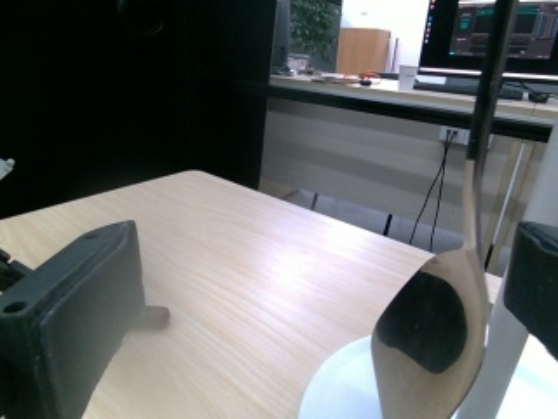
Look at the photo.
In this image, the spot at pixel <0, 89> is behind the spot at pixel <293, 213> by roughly 0.55 metres.
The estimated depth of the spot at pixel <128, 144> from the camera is 1.52 metres.
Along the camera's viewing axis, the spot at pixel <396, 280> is 0.42 metres out.
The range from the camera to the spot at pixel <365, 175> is 1.66 metres.
